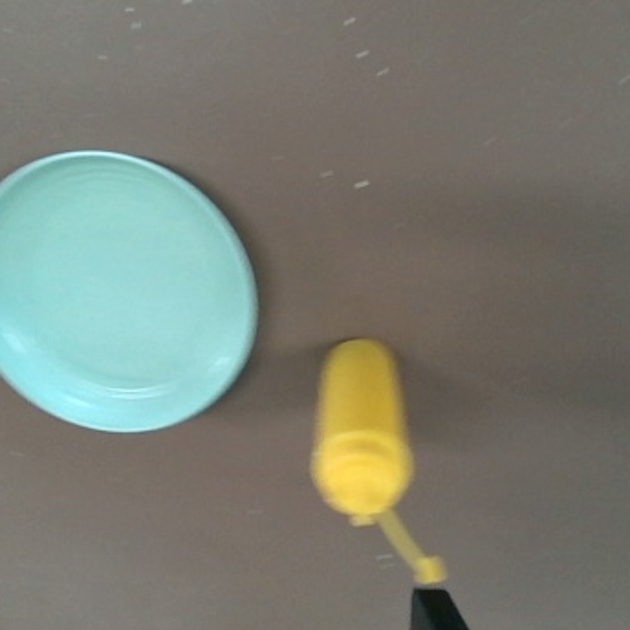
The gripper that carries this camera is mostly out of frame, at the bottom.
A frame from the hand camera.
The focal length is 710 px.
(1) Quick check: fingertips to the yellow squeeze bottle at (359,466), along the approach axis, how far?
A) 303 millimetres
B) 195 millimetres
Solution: B) 195 millimetres
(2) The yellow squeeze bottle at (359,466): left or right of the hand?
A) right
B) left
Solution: A) right
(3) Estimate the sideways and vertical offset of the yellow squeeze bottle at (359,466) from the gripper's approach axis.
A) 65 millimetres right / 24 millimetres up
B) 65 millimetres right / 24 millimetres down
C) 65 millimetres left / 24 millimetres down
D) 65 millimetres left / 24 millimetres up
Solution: B) 65 millimetres right / 24 millimetres down
